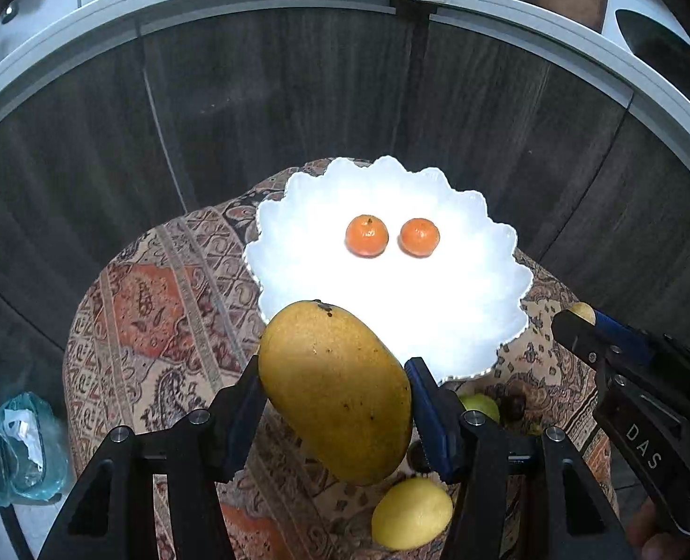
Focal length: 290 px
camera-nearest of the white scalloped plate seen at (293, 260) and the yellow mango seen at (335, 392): the yellow mango
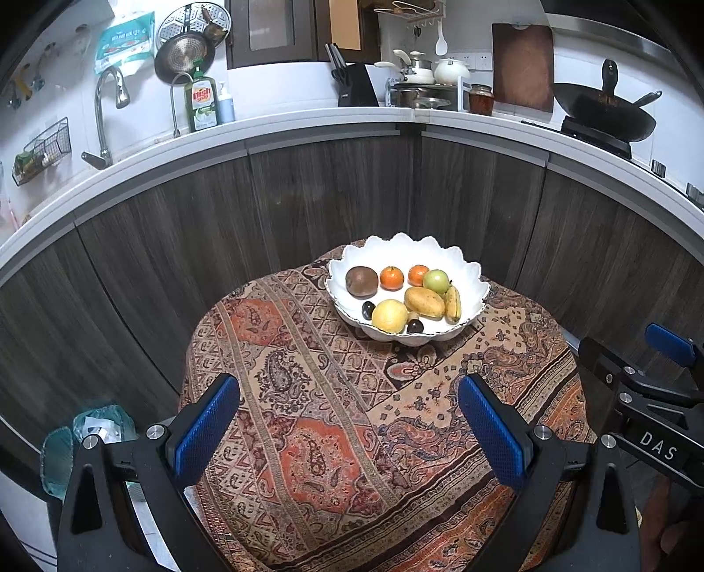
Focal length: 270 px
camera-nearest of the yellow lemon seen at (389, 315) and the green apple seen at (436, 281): the yellow lemon
